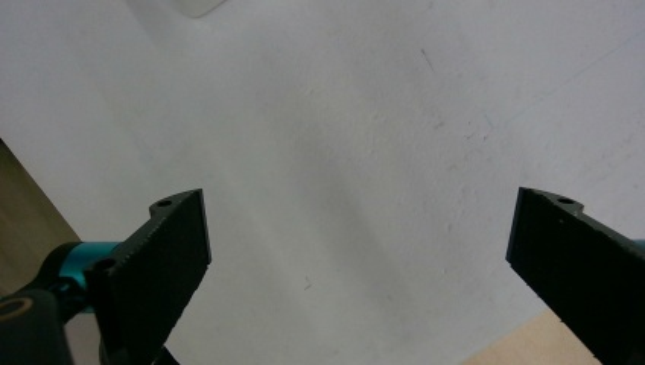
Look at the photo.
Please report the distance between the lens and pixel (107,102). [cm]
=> 19.4
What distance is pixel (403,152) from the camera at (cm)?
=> 20.0
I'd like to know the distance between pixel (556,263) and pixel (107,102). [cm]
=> 22.6
